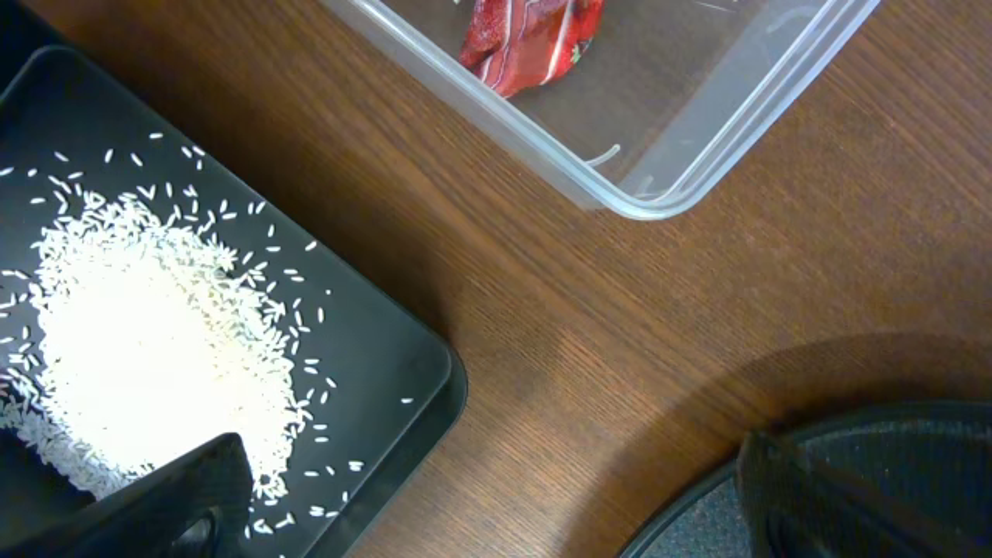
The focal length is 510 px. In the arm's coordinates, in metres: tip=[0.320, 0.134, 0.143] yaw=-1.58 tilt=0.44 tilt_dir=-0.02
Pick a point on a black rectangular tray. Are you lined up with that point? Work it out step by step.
Black rectangular tray: pixel (70, 113)
Where the gripper would land: (494, 343)
Gap right in the image ≈ -0.202 m
Gap up in the image ≈ 0.108 m
Image right, in the arm's axes = (cos(yaw), sin(yaw)) = (cos(-1.58), sin(-1.58)) = (-0.009, -1.000)
Image up, in the arm's axes = (-sin(yaw), cos(yaw)) = (1.000, -0.009)
Move = gap right · image right + gap up · image up = -0.202 · (-0.009, -1.000) + 0.108 · (1.000, -0.009) = (0.110, 0.201) m
New position = tip + move = (0.320, 0.134) + (0.110, 0.201) = (0.430, 0.335) m
Length of the move = √(0.110² + 0.201²) = 0.229 m
Lined up (within 0.02 m)? 0.229 ≥ 0.02, so no
